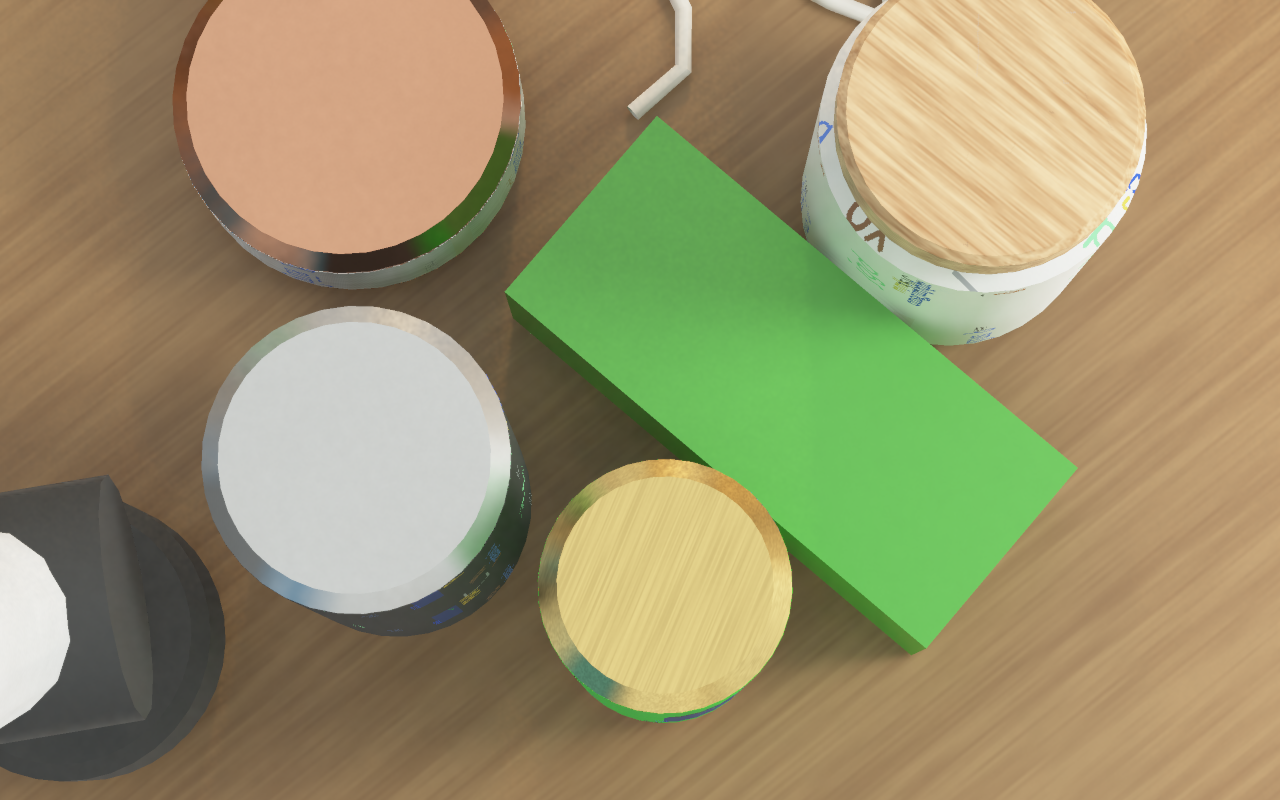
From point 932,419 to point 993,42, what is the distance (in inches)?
4.05

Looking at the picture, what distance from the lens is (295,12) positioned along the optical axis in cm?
77.7

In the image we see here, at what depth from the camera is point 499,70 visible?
775 millimetres

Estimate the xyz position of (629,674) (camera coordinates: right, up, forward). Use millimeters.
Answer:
(-2, -57, 659)

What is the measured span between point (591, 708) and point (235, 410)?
155 millimetres

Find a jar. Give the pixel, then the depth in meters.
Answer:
[973, 157], 0.691 meters

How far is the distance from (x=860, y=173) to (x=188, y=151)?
0.179 metres

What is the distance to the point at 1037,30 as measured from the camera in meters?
0.694

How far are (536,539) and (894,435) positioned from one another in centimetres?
9.9

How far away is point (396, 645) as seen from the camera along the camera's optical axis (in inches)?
31.26

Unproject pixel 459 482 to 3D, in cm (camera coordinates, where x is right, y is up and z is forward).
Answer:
(-3.8, -1.7, 67.6)

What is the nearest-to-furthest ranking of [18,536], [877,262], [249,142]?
[18,536], [877,262], [249,142]

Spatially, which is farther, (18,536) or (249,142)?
(249,142)

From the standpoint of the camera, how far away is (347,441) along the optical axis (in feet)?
2.222

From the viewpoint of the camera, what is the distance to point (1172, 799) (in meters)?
0.789

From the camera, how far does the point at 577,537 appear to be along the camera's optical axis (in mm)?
663

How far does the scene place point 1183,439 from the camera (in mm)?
799

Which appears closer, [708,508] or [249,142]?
[708,508]
